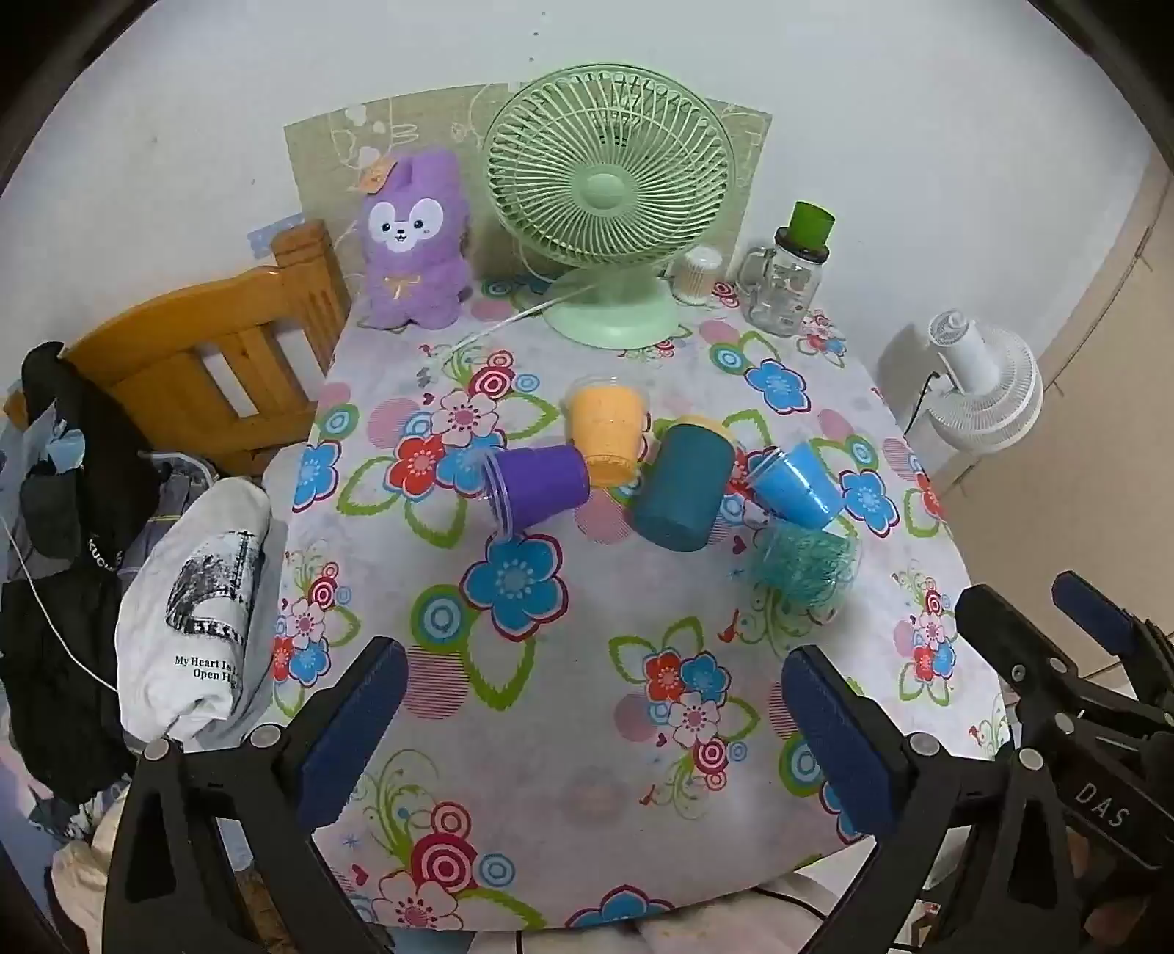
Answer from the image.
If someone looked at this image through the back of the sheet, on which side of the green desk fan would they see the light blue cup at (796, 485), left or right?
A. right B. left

B

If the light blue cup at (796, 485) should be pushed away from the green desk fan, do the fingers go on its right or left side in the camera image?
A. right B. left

B

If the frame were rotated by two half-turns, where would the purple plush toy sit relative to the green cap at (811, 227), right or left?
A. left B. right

A

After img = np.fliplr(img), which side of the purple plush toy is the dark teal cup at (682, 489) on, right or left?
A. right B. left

B

